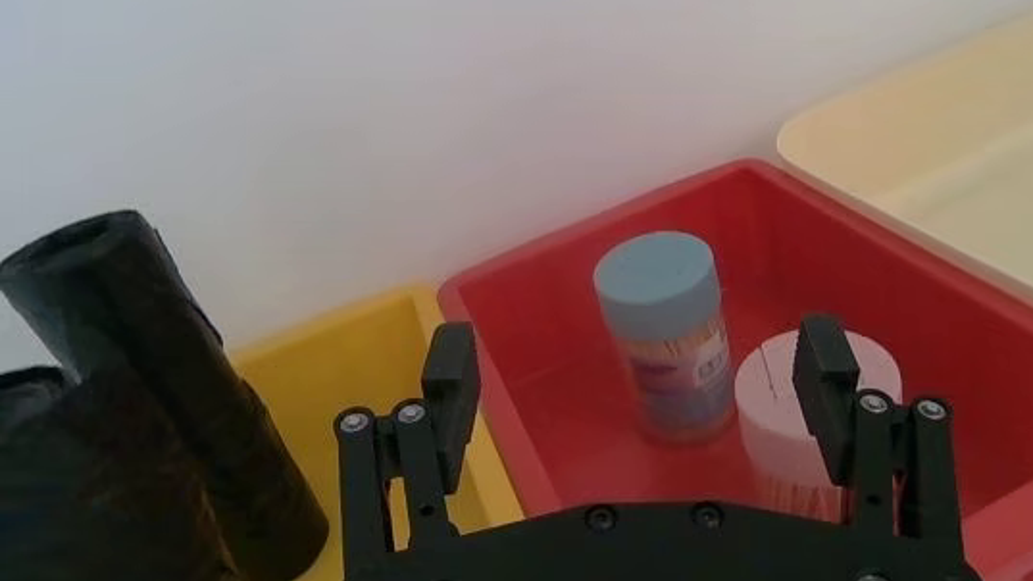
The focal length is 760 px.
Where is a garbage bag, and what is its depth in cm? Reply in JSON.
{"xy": [100, 291], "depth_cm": 24.4}
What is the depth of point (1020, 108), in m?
0.49
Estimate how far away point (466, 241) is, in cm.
39.4
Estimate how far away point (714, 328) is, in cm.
30.8
